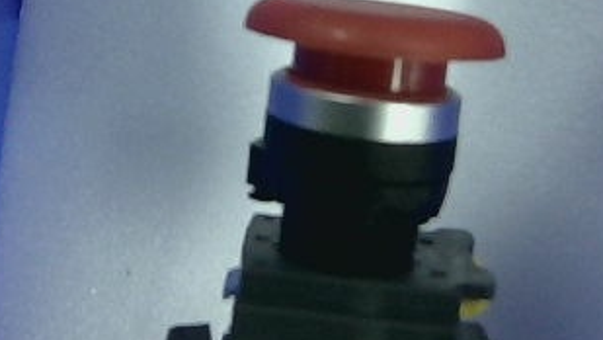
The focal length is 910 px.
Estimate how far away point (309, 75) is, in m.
0.14
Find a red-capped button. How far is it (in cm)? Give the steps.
Position in the image: (360, 47)
Endpoints: (367, 94), (379, 3)
Size in pixels = sqrt((379 - 367)^2 + (94 - 3)^2) = 92 px
Actual size: about 1.4 cm
Distance from the camera = focal length * actual size / size in pixels = 910 * 1.4 / 92 = 13.8 cm
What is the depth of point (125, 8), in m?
0.21
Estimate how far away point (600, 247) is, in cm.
20.3
